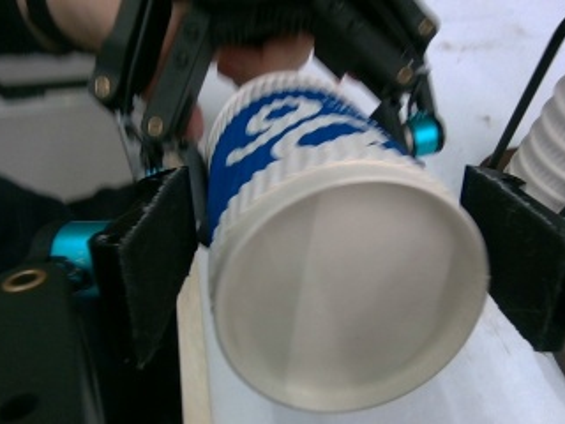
Input: whats closer to the camera pixel (392, 99) or pixel (15, 126)
Output: Pixel (392, 99)
Input: What distance is pixel (482, 189) from the camera at?
Output: 9.5 cm
Input: What's the camera's distance to pixel (504, 122)?
Output: 33.0 cm
Input: dist pixel (504, 122) to pixel (15, 126)?
Output: 140.5 cm
